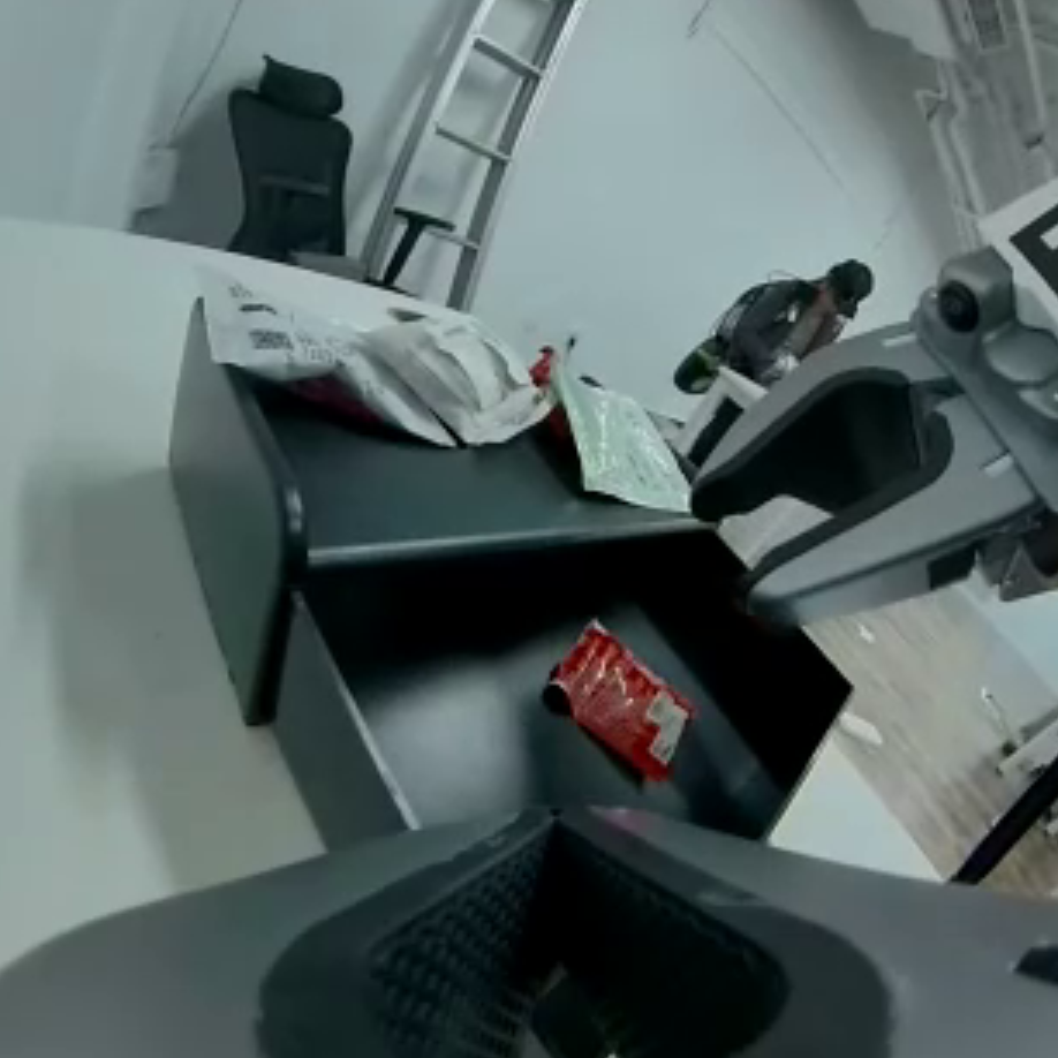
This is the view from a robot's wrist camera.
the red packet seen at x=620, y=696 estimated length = 6.5 centimetres.
